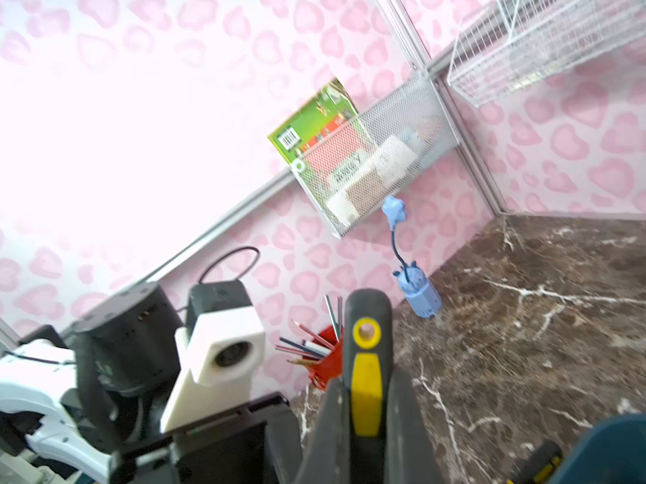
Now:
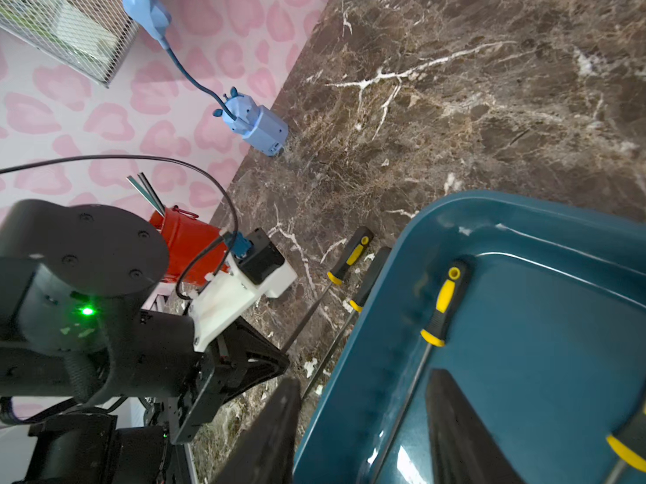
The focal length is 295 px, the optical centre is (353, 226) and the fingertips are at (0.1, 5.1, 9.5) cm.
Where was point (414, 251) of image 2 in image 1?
[599, 455]
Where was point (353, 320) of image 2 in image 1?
out of view
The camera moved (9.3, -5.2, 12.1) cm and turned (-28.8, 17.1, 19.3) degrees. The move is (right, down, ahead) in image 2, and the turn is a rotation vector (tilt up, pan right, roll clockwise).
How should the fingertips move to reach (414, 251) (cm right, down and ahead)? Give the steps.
In image 1: (599, 455)
Lens distortion: small
Without the rotation = (599, 455) rotated by (28.8, -17.1, -19.3) degrees = (476, 205)
Shift in x = 476 - 414 = 62 px
Pixels from centre = 476 - 353 = 123 px
Depth = (focal length · move right - pixels from centre · move ahead) / shift = (295 · 9.3 - 123 · 12.1) / 62 = (2743.5 - 1488.3) / 62 = 1255.2 / 62 = 20.2 cm
Right of the camera = (x - centre x) · depth / focal length = (414 - 353) · 20.2 / 295 = 4.2 cm
Down from the camera = (y - centre y) · depth / focal length = (251 - 226) · 20.2 / 295 = 1.7 cm
Offset = (right, down, depth) - fingertips = (4.2, 1.7, 20.2) - (0.1, 5.1, 9.5) = (4.1, -3.4, 10.7) cm
Would closing now pinch that exact spot? no
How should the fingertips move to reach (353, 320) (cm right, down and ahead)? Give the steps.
In image 1: out of view, so can't triangulate
Depth by eye ≈ 28.4 cm
Right of the camera ≈ 0.0 cm
Down from the camera ≈ 8.4 cm
Offset = (right, down, depth) - fingertips = (0.0, 8.4, 28.4) - (0.1, 5.1, 9.5) = (-0.1, 3.3, 18.9) cm
Would closing now pinch that exact spot? no
